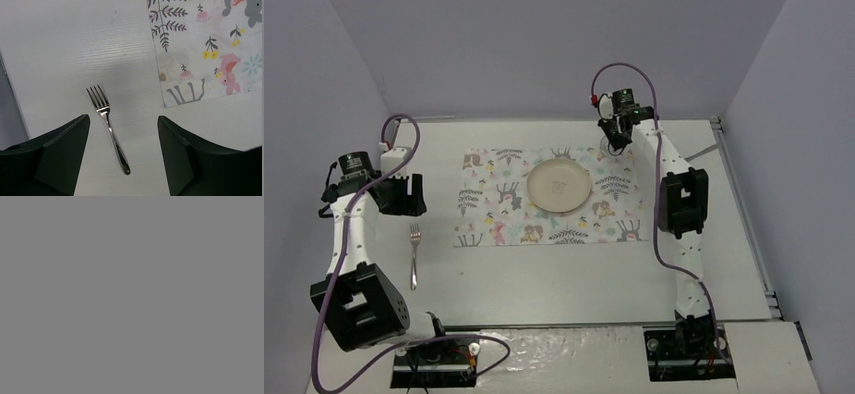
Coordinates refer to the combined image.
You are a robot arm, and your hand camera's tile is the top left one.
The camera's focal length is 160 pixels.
Operator: To center the gripper on the silver fork at (109, 127), go left or right?
(A) left
(B) right
Robot: A
